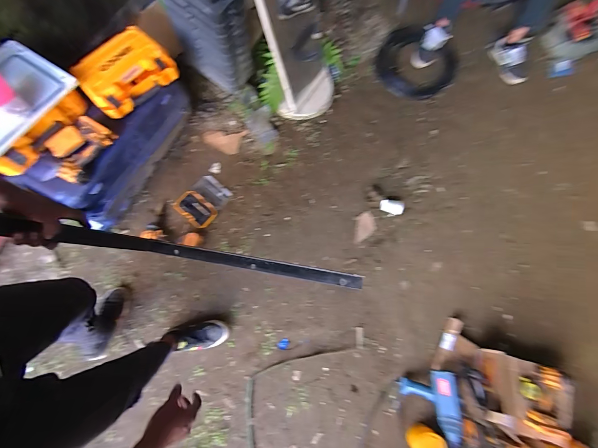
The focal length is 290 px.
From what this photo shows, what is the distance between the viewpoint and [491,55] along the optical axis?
1.529 metres

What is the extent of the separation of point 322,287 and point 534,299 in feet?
3.100

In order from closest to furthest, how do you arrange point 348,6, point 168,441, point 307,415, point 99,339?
point 168,441 < point 99,339 < point 307,415 < point 348,6

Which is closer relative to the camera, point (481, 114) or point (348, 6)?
point (481, 114)

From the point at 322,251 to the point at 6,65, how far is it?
1.355 meters

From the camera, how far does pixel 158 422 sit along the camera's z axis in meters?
0.541

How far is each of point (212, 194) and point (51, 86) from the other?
67.0 cm

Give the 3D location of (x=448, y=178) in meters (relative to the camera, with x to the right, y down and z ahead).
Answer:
(0.722, -0.218, 1.416)

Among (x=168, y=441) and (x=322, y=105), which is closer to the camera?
(x=168, y=441)

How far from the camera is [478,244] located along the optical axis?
52.76 inches

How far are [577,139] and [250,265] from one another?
5.662ft

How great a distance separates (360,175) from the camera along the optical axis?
1.401m

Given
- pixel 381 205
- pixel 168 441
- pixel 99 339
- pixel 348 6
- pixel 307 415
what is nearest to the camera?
pixel 168 441

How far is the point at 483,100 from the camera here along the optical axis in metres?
1.489

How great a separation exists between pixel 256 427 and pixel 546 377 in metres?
1.128

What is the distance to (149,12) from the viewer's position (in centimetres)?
147.7

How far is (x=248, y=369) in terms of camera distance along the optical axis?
121.6cm

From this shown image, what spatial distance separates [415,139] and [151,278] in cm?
142.1

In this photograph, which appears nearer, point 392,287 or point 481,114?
point 392,287

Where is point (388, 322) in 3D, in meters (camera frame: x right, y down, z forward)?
(0.391, 0.429, 1.281)

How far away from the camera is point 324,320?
4.189ft

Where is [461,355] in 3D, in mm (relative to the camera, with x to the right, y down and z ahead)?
(658, 533, 1189)

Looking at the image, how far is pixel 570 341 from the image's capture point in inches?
49.38
